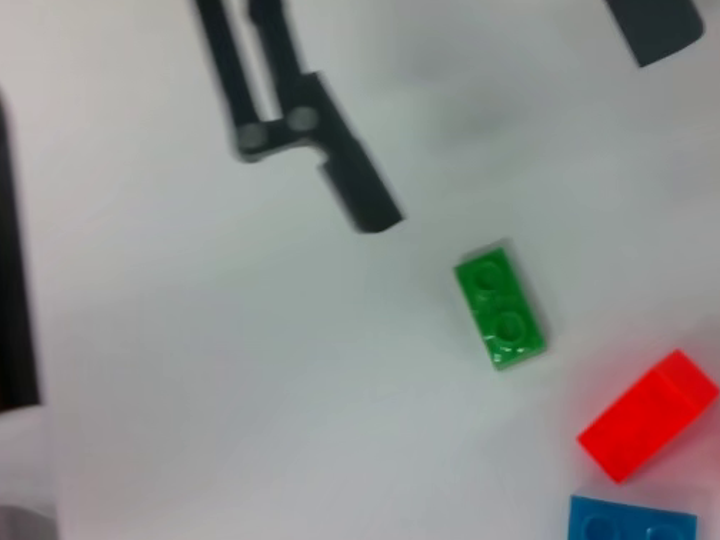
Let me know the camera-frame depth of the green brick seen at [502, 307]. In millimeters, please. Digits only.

243

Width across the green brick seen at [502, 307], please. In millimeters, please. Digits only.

15

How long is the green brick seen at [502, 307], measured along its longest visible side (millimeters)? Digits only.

33

